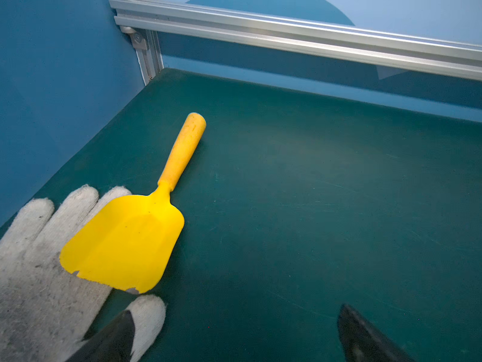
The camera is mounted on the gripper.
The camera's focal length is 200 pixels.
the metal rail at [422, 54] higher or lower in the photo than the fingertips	Higher.
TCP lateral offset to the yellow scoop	Left: 9 cm.
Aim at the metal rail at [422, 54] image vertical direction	Up.
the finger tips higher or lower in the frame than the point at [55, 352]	Higher.
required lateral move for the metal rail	Right.
